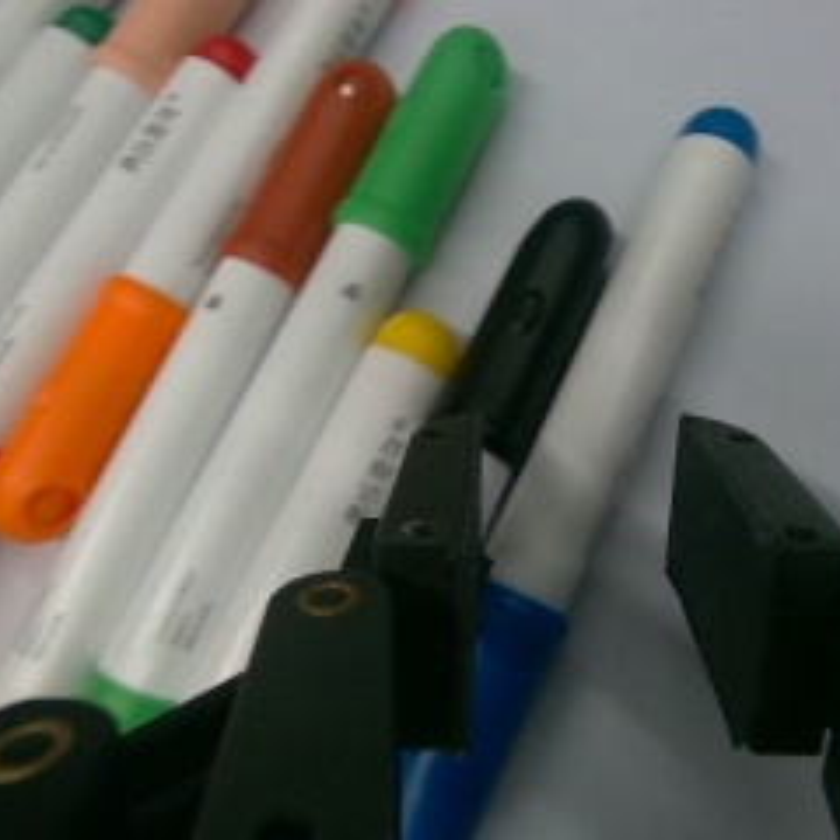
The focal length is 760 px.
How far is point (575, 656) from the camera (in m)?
0.120
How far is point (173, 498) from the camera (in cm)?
12.4
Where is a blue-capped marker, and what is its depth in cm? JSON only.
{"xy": [621, 372], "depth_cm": 12.1}
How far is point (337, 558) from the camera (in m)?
0.118
